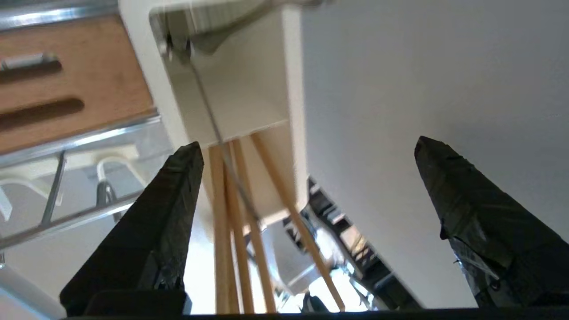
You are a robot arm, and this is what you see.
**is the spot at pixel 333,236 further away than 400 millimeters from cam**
yes

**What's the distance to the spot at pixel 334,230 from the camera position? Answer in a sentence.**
In this image, the depth of the spot at pixel 334,230 is roughly 895 millimeters.

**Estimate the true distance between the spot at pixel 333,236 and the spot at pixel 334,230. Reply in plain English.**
Straight-line distance, the spot at pixel 333,236 to the spot at pixel 334,230: 21 millimeters.

